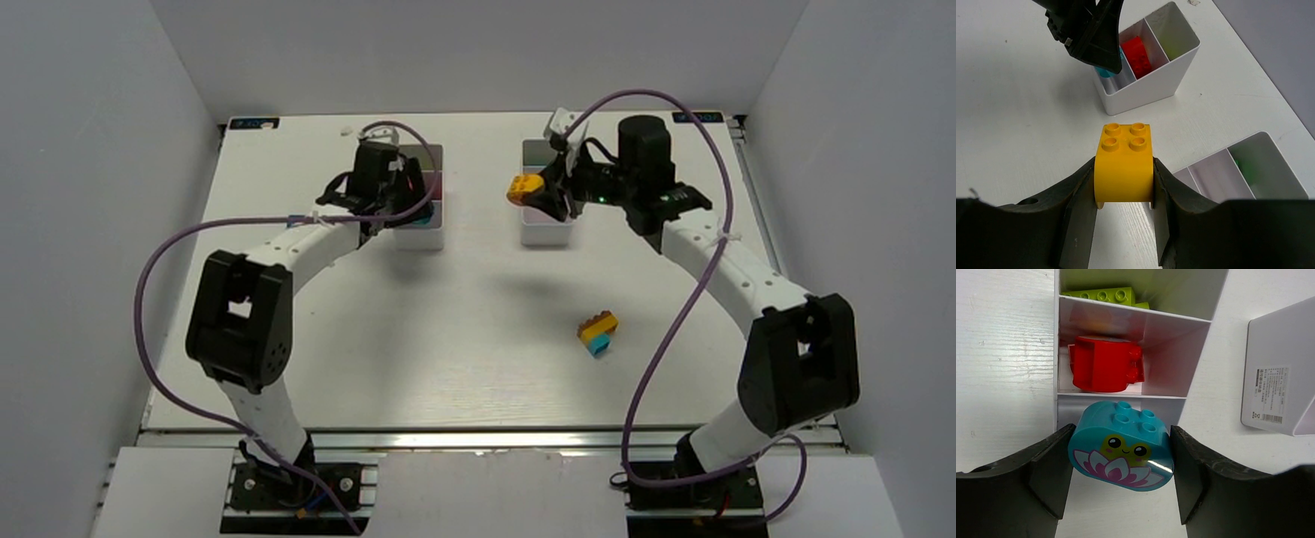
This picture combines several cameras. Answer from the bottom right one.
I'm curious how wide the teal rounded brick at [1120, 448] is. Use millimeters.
The teal rounded brick at [1120, 448]: about 54 millimeters.
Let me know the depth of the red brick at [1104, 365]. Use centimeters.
Looks like 13.7 centimeters.
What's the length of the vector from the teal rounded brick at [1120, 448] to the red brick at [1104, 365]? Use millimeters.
That's roughly 53 millimeters.
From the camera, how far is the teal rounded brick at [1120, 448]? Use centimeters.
Depth: 11.4 centimeters.
